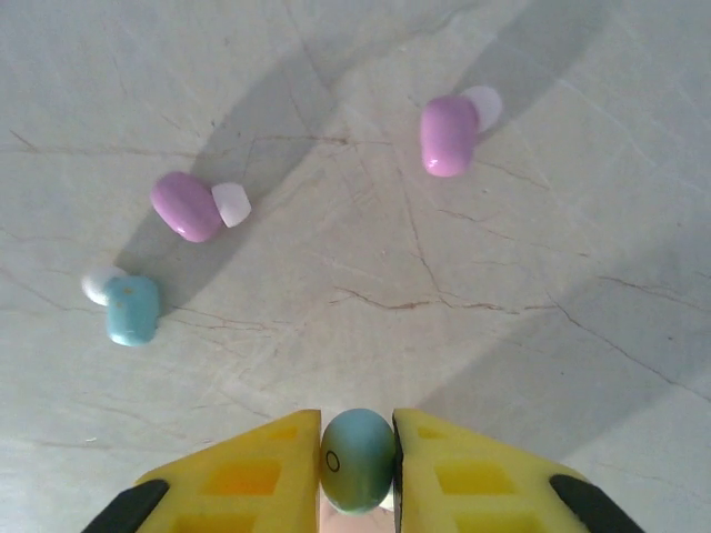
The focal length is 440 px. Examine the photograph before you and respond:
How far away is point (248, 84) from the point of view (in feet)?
0.42

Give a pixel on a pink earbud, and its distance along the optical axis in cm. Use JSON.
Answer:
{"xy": [188, 208], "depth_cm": 12.1}

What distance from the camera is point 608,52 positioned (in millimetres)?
122

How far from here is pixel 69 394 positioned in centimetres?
14.6

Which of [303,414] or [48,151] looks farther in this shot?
[48,151]

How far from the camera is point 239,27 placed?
0.411 ft

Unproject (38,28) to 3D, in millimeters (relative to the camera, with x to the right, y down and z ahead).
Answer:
(-92, -71, 128)

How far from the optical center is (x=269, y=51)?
0.413 ft

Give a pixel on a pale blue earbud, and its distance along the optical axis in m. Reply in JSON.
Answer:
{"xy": [358, 465], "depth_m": 0.080}

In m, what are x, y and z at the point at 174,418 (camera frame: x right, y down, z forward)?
(-0.059, 0.051, 0.146)

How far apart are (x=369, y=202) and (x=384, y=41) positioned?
46 mm

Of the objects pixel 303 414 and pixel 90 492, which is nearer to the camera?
pixel 303 414

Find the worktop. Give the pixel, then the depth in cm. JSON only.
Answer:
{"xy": [533, 365], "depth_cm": 13.8}

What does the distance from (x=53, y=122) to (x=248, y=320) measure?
8.4cm

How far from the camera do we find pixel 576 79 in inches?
4.87

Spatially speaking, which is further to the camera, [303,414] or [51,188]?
[51,188]

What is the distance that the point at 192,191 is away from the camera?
4.81 inches

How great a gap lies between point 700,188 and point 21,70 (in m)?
0.20

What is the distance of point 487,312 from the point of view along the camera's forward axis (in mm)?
136

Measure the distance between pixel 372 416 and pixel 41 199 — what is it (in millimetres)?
124
